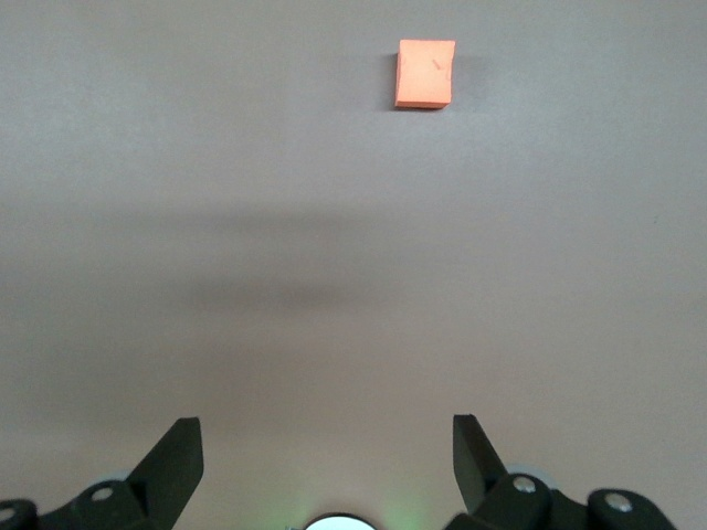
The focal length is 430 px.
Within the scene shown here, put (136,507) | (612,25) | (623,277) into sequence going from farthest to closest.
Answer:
(623,277) → (612,25) → (136,507)

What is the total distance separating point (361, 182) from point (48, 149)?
1.295ft

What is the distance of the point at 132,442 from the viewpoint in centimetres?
62.7

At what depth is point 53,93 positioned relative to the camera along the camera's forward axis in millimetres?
515

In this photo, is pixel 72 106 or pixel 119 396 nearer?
pixel 72 106

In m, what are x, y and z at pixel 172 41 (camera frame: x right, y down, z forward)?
(-0.218, -0.268, 0.503)

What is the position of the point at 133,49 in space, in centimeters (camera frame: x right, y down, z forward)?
(-26.6, -26.0, 50.5)

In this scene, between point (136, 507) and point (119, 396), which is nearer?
point (136, 507)

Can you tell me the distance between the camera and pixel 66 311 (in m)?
0.587

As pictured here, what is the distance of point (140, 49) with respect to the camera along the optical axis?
0.505m

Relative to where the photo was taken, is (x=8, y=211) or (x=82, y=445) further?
(x=82, y=445)

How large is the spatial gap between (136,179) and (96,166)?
5.1 cm

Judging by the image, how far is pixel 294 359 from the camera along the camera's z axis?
0.597 m

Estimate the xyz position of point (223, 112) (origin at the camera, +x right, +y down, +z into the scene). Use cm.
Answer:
(-16.2, -18.9, 51.8)

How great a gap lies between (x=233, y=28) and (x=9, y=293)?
46.5 centimetres

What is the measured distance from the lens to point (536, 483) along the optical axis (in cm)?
10.5

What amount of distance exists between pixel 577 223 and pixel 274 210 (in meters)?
0.384

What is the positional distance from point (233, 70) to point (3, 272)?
41.4 centimetres

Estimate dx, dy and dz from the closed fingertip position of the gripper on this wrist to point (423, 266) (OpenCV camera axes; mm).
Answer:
(99, -60, 397)

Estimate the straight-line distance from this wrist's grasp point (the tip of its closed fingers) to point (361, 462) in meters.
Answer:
0.518

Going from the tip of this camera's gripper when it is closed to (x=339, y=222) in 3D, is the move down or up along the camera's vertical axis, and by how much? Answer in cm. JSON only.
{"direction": "up", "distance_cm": 11.7}

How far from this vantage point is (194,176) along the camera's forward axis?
0.538 meters

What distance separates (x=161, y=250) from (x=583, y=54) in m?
0.570

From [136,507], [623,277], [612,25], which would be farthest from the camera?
[623,277]

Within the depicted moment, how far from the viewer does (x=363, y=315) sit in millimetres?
580

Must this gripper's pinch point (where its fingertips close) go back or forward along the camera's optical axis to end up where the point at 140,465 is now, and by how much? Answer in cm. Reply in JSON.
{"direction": "back", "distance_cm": 4.7}

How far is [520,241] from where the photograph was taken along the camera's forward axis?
54.7cm
